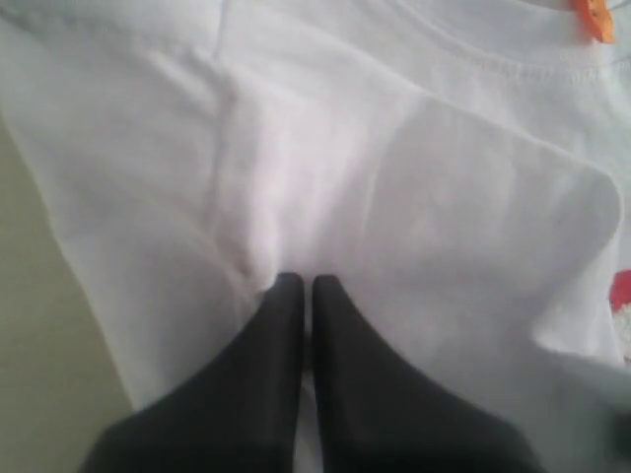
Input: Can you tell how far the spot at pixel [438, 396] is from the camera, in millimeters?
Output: 66 millimeters
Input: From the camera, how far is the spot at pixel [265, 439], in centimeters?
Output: 5.3 centimeters
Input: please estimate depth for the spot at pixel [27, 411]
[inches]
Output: 4.4 inches
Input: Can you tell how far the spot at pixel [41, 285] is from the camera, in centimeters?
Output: 11.5 centimeters
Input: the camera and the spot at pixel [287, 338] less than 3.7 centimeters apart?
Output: No
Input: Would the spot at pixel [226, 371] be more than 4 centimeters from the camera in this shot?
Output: Yes
